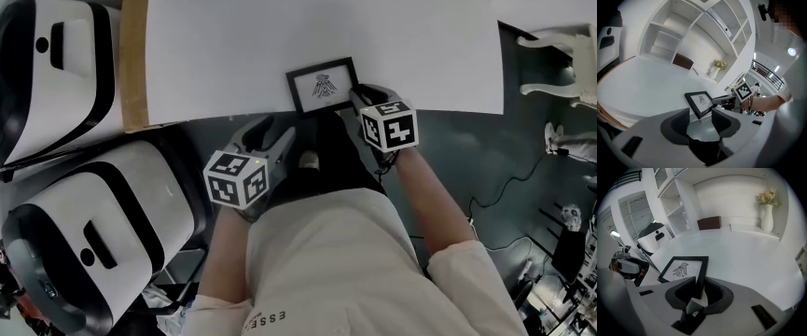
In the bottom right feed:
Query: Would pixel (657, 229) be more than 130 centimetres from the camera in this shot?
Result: No
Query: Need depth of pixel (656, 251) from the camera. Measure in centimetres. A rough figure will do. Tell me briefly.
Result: Pixel (656, 251) appears at a camera distance of 39 centimetres.
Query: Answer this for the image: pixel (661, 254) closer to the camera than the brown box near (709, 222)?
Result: Yes
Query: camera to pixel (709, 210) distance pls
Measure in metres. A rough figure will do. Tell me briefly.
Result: The depth of pixel (709, 210) is 0.42 metres.
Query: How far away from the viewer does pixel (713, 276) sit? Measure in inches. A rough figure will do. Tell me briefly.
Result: Relative to the camera, pixel (713, 276) sits at a depth of 5 inches.
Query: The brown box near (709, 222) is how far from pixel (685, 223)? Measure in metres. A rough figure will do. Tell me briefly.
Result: A string stretched from pixel (685, 223) to the brown box near (709, 222) would measure 0.41 metres.
